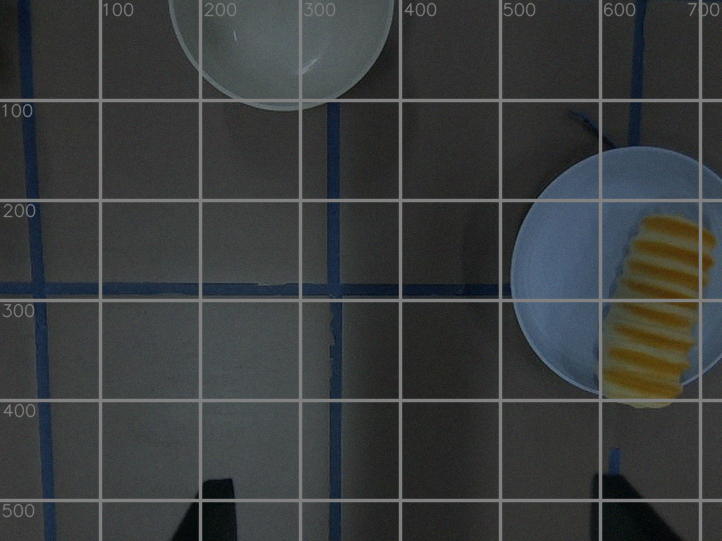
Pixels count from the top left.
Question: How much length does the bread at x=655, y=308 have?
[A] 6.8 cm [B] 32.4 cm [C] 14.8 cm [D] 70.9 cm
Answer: C

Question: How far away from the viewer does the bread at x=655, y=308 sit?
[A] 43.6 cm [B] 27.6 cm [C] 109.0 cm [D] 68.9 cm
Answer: A

